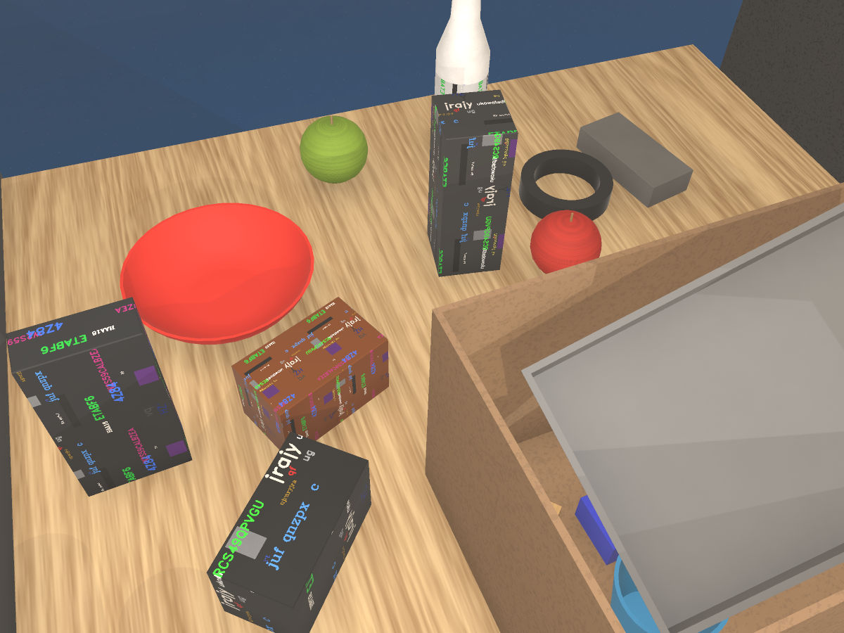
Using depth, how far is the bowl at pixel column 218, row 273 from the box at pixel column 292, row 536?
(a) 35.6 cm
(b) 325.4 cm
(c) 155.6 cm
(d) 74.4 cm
(a) 35.6 cm
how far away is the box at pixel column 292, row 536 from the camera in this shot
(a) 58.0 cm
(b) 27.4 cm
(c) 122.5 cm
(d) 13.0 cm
(a) 58.0 cm
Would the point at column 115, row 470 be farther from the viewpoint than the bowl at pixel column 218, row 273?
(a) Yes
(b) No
(b) No
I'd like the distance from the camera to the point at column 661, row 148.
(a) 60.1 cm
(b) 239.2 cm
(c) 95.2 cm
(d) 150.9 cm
(c) 95.2 cm
